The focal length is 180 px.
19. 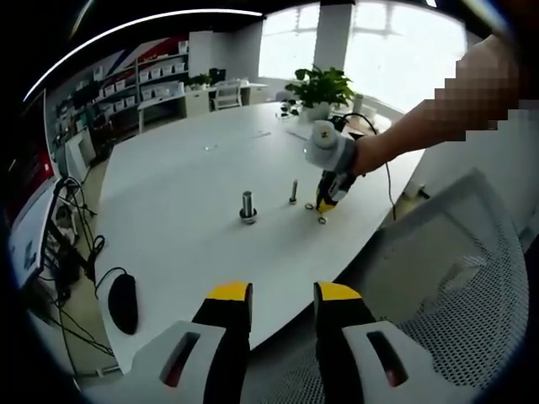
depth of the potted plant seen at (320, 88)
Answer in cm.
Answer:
about 83.6 cm
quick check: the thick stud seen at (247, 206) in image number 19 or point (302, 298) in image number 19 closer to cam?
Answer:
point (302, 298) in image number 19
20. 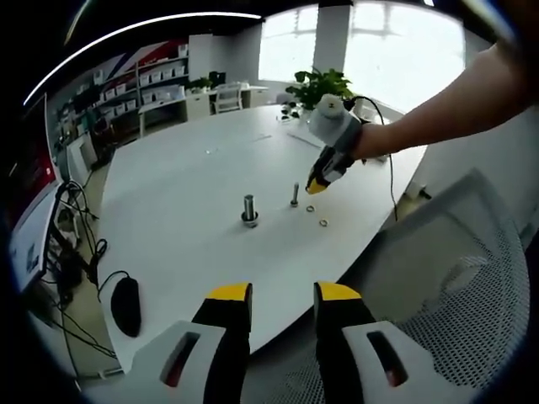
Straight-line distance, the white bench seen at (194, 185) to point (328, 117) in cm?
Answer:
about 38.6 cm
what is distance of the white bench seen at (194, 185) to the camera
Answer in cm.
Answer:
about 45.2 cm
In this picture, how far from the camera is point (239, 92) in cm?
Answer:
about 291.8 cm
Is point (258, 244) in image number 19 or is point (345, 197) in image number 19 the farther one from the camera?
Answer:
point (345, 197) in image number 19
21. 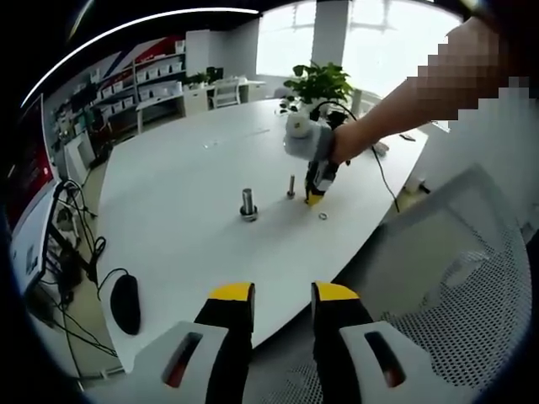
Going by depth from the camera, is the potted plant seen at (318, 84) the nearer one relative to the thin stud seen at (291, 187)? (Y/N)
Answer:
N
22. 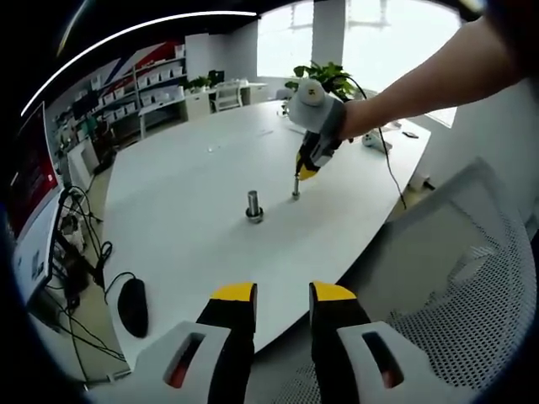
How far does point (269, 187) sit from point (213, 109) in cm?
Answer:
about 345.1 cm
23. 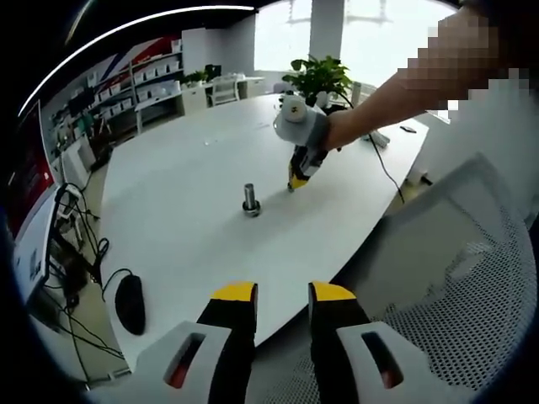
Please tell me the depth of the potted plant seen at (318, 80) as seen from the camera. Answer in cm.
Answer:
about 80.2 cm
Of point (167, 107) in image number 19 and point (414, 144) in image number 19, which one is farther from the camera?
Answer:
point (167, 107) in image number 19
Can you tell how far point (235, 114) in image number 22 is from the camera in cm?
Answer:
about 98.2 cm
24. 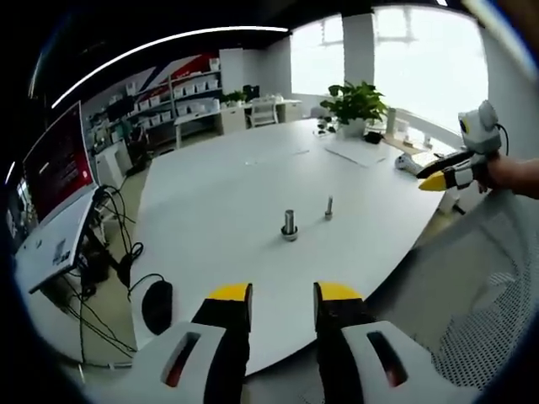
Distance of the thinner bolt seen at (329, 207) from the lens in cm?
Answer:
about 40.8 cm
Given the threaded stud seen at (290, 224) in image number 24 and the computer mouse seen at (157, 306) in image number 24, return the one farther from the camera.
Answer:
the threaded stud
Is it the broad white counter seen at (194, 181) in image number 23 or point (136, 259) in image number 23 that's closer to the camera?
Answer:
point (136, 259) in image number 23
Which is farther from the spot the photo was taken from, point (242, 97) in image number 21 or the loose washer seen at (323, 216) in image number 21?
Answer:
point (242, 97) in image number 21
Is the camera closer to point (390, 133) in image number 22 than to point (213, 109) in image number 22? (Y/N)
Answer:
Y
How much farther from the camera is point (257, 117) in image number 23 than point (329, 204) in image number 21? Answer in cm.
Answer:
40.4 cm
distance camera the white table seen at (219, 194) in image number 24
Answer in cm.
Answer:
about 52.6 cm
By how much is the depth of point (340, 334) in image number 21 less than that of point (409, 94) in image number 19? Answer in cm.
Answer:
134.5 cm
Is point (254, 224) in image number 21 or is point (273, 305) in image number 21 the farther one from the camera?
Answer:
point (254, 224) in image number 21
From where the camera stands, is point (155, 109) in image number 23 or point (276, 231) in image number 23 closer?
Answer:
point (276, 231) in image number 23
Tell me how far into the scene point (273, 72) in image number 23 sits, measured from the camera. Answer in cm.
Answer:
about 301.8 cm
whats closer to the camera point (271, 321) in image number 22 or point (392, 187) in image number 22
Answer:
point (271, 321) in image number 22
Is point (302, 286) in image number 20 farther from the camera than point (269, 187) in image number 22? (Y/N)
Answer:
N
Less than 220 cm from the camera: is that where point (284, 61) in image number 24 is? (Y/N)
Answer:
N
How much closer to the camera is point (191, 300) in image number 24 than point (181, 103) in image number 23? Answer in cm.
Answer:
238.1 cm
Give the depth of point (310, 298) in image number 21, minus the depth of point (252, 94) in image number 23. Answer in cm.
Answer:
-285.8 cm
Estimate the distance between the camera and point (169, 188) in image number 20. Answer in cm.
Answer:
about 43.5 cm
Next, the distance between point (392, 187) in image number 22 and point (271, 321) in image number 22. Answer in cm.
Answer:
about 48.4 cm
